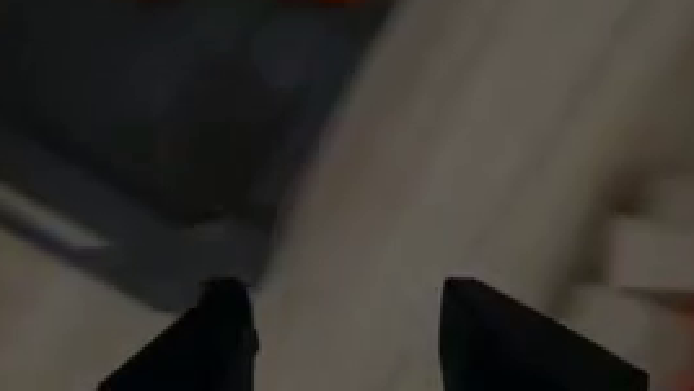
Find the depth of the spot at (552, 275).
Around 30.3 cm
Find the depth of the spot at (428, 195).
Around 29.5 cm
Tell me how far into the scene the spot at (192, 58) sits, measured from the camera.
Around 27.7 cm
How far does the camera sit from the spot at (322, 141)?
Around 28.8 cm
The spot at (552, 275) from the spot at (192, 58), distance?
Around 14.7 cm
